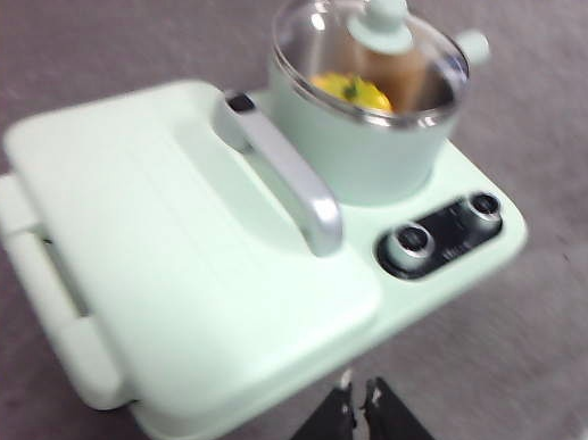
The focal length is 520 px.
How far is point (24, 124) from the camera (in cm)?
36.0
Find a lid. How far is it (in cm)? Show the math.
Pixel: (361, 75)
Endpoints: (278, 63), (468, 63)
Apparent size = 468 - 278 = 190 px
Physical size ≈ 15.3 cm
Distance from the camera = focal length · physical size / apparent size = 520 · 15.3 / 190 = 41.9 cm
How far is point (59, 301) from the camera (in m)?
0.31
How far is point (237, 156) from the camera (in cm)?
38.2
